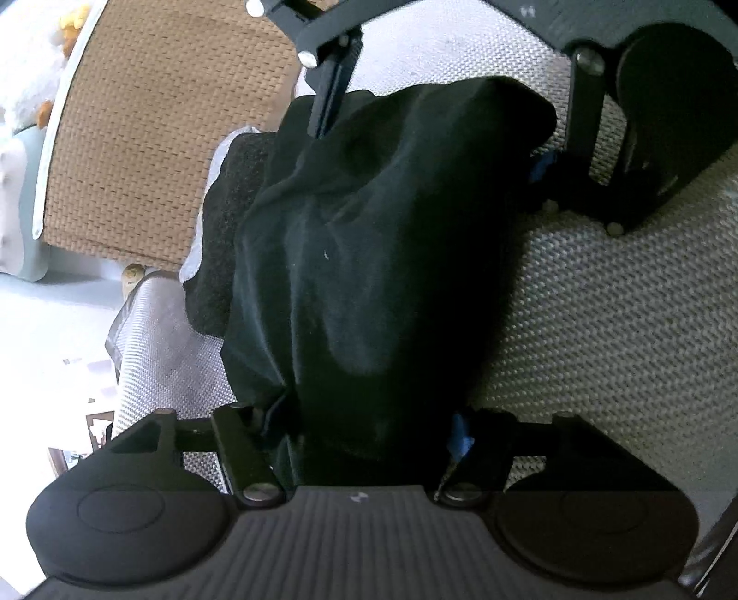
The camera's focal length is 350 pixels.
From the camera's viewpoint, the farther of the point at (x=328, y=71) and the point at (x=104, y=416) is the point at (x=104, y=416).
From the camera's viewpoint, the farther of the point at (x=223, y=140) and the point at (x=219, y=260) is the point at (x=223, y=140).
From the lens, the point at (x=128, y=134) is about 0.376 meters away.
The z-distance from the camera to the point at (x=188, y=335) is 0.337 meters.
From where the picture was taken, the point at (x=229, y=65) is about 0.382 meters away.
From the point at (x=188, y=335) to the point at (x=104, y=416) it is 0.466 meters.
